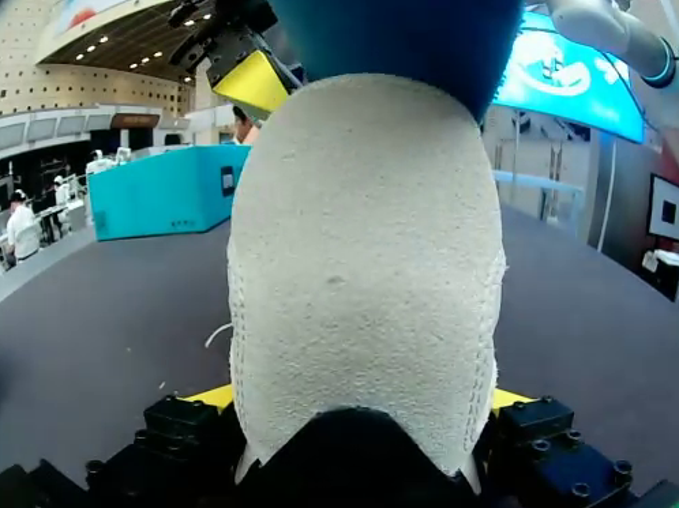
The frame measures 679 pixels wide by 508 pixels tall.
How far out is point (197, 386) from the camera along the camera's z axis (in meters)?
0.132

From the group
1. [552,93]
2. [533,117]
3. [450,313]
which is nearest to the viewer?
[450,313]

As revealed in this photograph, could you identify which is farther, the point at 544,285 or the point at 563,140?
the point at 563,140

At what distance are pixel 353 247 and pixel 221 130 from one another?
706.5 centimetres

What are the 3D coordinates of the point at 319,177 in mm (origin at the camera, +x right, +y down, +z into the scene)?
(-4, -15, 57)

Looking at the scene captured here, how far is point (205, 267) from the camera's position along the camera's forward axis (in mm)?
295

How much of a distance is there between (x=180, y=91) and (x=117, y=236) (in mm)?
7855

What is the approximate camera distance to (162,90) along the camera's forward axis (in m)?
5.534

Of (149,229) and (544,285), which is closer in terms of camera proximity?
(544,285)

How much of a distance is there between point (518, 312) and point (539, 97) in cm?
151.9

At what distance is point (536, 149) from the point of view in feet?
10.387

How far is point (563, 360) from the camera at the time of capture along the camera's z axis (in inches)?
5.27

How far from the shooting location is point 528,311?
0.193m

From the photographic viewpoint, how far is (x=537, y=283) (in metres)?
0.237

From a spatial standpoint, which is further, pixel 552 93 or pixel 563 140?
pixel 563 140

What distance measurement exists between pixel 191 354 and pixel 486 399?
167 millimetres

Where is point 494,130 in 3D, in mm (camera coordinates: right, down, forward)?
(2552, -2160, 4052)

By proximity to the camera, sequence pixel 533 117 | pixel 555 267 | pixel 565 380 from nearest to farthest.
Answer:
pixel 565 380
pixel 555 267
pixel 533 117

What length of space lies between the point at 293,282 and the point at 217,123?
720.5 centimetres

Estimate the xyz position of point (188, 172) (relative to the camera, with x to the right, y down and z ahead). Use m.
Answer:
(-0.236, -0.131, 0.396)

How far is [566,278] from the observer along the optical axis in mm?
245

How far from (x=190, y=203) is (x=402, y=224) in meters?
0.446

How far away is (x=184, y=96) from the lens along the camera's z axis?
598.1 centimetres
